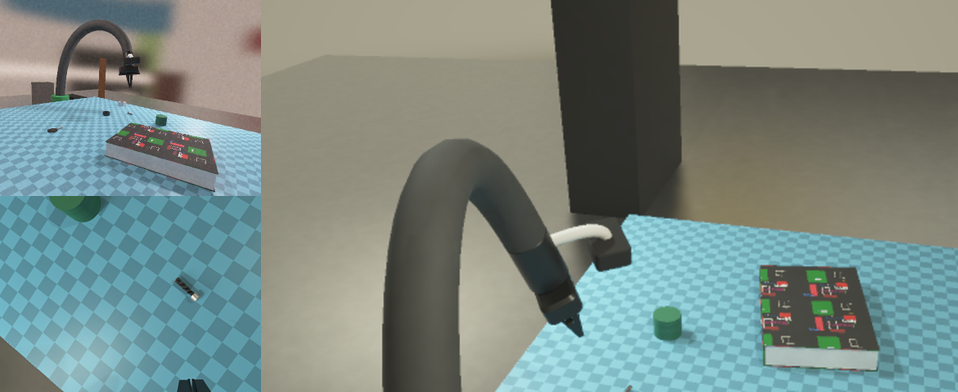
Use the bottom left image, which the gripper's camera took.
The approach depth from the fingertips to the cylinder at [74, 196] is about 133 millimeters.
The approach depth from the fingertips to the bolt at [187, 289] is about 113 millimeters.
The planar move that aligns the end effector with the cylinder at [74, 196] is 98 millimeters to the left and 99 millimeters up.
In the tool frame, the up-or-down offset from the tool line to the bolt at [187, 289] is 13 millimeters up.
